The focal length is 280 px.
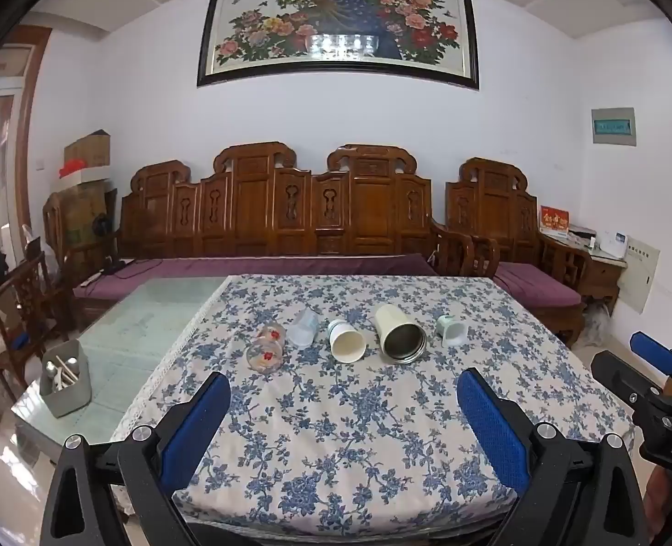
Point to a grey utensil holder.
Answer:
(66, 385)

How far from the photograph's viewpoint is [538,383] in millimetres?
441

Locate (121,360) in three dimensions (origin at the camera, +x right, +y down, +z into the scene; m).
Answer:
(-0.509, 0.195, 0.500)

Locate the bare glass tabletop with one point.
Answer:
(138,330)

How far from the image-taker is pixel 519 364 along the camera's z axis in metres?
0.510

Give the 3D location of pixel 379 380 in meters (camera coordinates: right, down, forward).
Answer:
(0.081, 0.199, 0.495)

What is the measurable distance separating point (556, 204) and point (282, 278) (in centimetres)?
195.9

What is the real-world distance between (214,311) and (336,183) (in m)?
1.113

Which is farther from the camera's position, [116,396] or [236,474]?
[116,396]

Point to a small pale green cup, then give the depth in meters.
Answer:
(451, 331), 0.591 meters

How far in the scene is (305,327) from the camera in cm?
58.2

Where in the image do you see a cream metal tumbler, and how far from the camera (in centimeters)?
(399, 335), 53.7 centimeters

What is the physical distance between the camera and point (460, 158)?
1.560 meters

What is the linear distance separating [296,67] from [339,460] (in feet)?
6.161

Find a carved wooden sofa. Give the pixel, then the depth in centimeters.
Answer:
(276, 220), 161.9 centimeters

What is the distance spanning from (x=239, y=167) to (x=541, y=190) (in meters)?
2.027

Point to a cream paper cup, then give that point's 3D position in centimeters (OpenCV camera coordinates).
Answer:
(346, 341), at (2.0, 13.4, 54.0)

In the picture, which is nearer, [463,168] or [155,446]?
[155,446]

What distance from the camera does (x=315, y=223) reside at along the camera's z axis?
1.619 m

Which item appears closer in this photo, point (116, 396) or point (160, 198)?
point (116, 396)

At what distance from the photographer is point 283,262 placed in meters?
1.501

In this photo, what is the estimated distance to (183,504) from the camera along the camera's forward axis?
0.240 m

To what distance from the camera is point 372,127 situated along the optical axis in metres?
1.531
